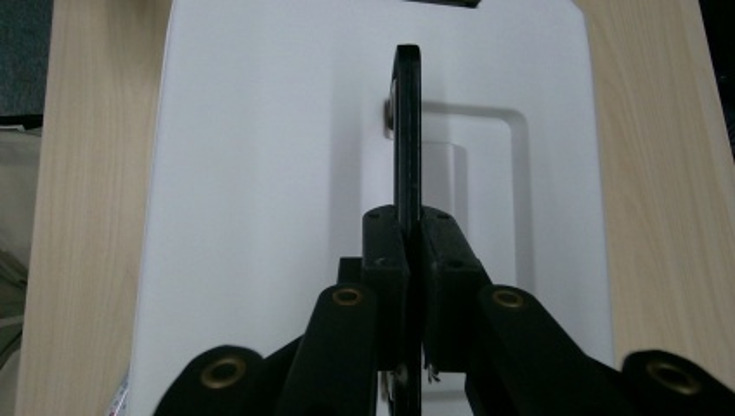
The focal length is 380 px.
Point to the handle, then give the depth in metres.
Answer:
(408, 130), 0.099 metres

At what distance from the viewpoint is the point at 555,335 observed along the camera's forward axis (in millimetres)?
59

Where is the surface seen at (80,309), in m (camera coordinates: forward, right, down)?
(0.276, -0.211, 0.075)

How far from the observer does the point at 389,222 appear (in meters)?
0.10

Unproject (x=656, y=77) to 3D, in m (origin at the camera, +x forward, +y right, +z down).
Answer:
(0.359, 0.277, -0.125)

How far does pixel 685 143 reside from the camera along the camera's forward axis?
34.9 cm

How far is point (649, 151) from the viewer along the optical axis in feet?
1.13

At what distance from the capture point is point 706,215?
0.34 meters

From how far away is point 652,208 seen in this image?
33.4 centimetres

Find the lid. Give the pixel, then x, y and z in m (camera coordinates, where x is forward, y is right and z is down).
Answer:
[262, 174], at (0.144, -0.040, -0.013)

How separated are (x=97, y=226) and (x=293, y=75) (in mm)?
229

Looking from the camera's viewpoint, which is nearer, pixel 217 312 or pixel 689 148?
pixel 217 312

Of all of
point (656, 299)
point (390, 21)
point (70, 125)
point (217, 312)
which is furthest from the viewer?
point (656, 299)

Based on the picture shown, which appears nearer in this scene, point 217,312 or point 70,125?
point 217,312

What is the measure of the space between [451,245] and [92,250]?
0.30 meters

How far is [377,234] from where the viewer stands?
9.0cm

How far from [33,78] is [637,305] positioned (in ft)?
4.39

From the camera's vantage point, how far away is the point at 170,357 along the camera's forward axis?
12.0 cm

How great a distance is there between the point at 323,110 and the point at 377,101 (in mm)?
24
